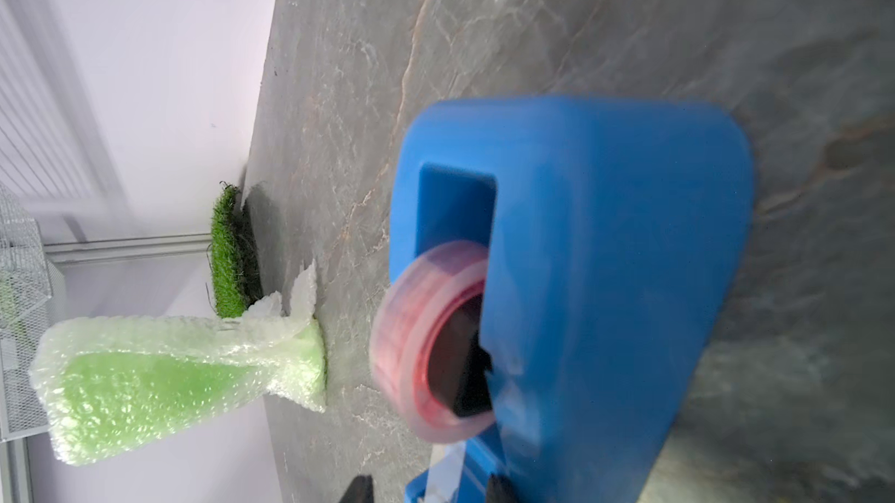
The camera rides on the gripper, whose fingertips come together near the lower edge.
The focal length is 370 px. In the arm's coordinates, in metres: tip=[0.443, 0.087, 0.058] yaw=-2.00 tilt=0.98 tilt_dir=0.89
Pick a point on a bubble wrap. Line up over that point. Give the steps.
Bubble wrap: at (129, 377)
Where the gripper would land: (460, 483)
Offset right in the image ≈ -0.226 m
Offset up in the image ≈ -0.041 m, ignoring height (the point only appears above the landing spot because of the viewpoint)
Image right, in the arm's axes = (cos(yaw), sin(yaw)) = (cos(-2.00), sin(-2.00)) = (-0.416, -0.909)
Image up, in the arm's axes = (-sin(yaw), cos(yaw)) = (0.909, -0.416)
Move = offset right × image right + offset up × image up = -0.226 × (-0.416, -0.909) + (-0.041) × (0.909, -0.416) = (0.057, 0.222) m
New position = tip + move = (0.443, 0.087) + (0.057, 0.222) = (0.500, 0.309) m
Length of the move = √(0.057² + 0.222²) = 0.229 m
Lined up to begin with (within 0.02 m)? 0.229 ≥ 0.02, so no
